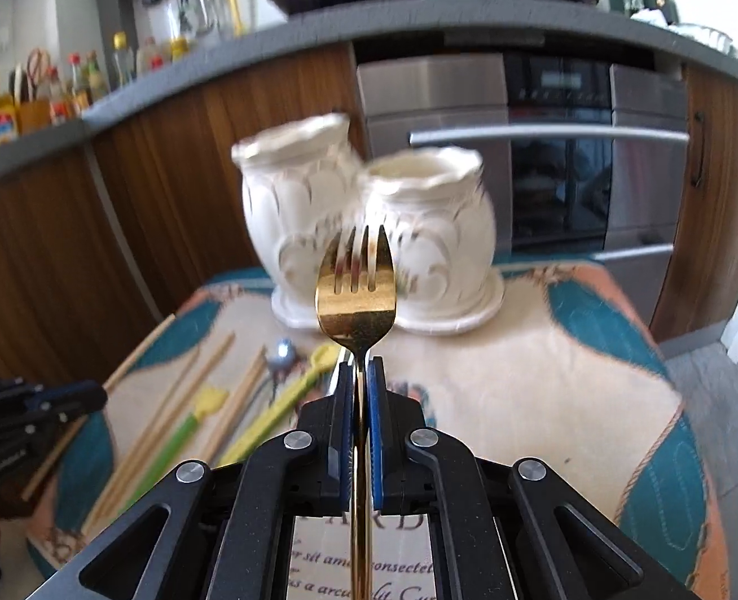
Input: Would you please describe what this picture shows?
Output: A black gripper holds a gold fork upright in front of white ceramic pots on a patterned cloth, with assorted utensils lying to the left and wooden cabinets and a built-in oven behind.
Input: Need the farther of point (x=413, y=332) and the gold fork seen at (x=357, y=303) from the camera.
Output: point (x=413, y=332)
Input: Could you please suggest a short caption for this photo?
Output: A robotic gripper holds up a piece of cutlery in a kitchen.
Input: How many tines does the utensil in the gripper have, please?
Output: It has four tines.
